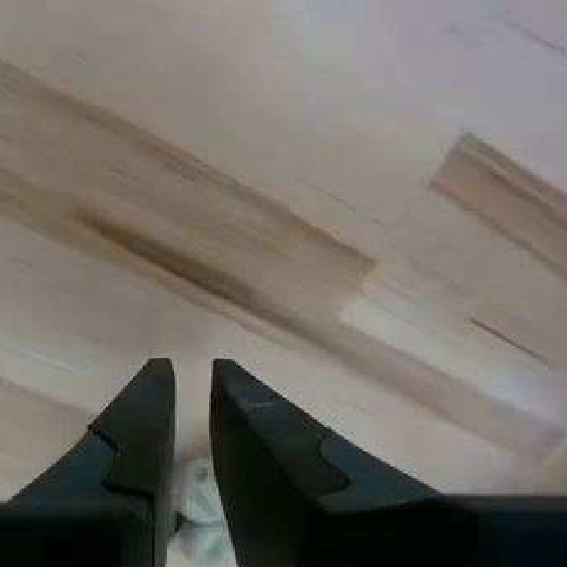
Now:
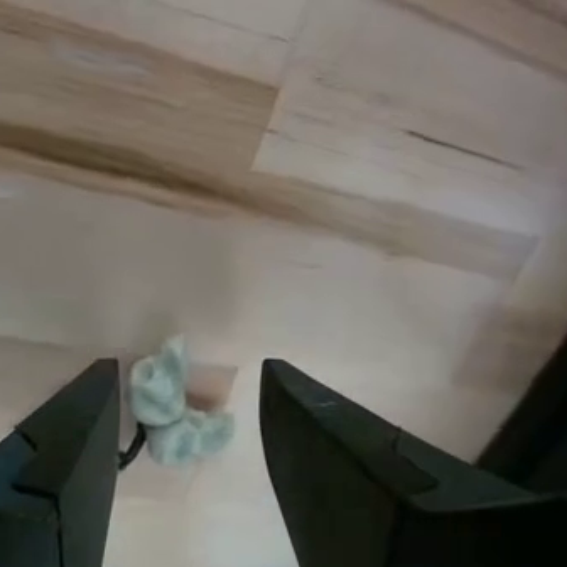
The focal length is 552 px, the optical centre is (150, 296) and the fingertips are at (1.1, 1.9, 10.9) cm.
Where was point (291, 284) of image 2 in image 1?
[339, 420]
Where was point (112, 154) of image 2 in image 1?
[225, 280]
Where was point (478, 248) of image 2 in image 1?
[507, 426]
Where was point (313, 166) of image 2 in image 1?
[385, 327]
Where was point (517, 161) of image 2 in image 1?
[554, 360]
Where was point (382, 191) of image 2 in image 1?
[436, 360]
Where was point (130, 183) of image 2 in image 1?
[232, 306]
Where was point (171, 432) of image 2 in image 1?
[207, 533]
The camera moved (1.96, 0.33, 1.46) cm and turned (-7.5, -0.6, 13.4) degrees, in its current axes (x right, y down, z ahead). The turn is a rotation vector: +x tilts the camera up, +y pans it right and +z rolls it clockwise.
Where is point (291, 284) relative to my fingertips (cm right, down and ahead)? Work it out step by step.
Same point in image 1: (339, 420)
Lens distortion: small
With the camera's turn undone = (339, 420) rotated by (7.5, 0.6, -13.4) degrees = (358, 300)
Disparity in x = 358 - 291 = 67 px
Pixels from centre = 358 - 150 = 208 px
Depth = (focal length * move right - pixels from centre * move ahead) / disparity = (552 * 1.96 - 208 * 1.46) / 67 = (1081.92 - 303.68) / 67 = 778.24 / 67 = 11.6 cm
Right of the camera = (x - centre x) * depth / focal length = (291 - 150) * 11.6 / 552 = 3.0 cm
Down from the camera = (y - centre y) * depth / focal length = (284 - 296) * 11.6 / 552 = -0.3 cm
From the fingertips = (right, down, depth) - fingertips = (3.0, -0.3, 11.6) - (1.1, 1.9, 10.9) = (1.9, -2.2, 0.7) cm
Between the fingers? maybe
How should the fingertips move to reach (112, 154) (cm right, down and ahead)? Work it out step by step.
Same point in image 1: (225, 280)
Lens distortion: small
With the camera's turn undone = (225, 280) rotated by (7.5, 0.6, -13.4) degrees = (218, 190)
Disparity in x = 218 - 112 = 106 px
Pixels from centre = 218 - 150 = 68 px
Depth = (focal length * move right - pixels from centre * move ahead) / disparity = (552 * 1.96 - 68 * 1.46) / 106 = (1081.92 - 99.28) / 106 = 982.64 / 106 = 9.3 cm
Right of the camera = (x - centre x) * depth / focal length = (112 - 150) * 9.3 / 552 = -0.6 cm
Down from the camera = (y - centre y) * depth / focal length = (154 - 296) * 9.3 / 552 = -2.4 cm
From the fingertips = (right, down, depth) - fingertips = (-0.6, -2.4, 9.3) - (1.1, 1.9, 10.9) = (-1.7, -4.3, -1.6) cm
Between the fingers? no
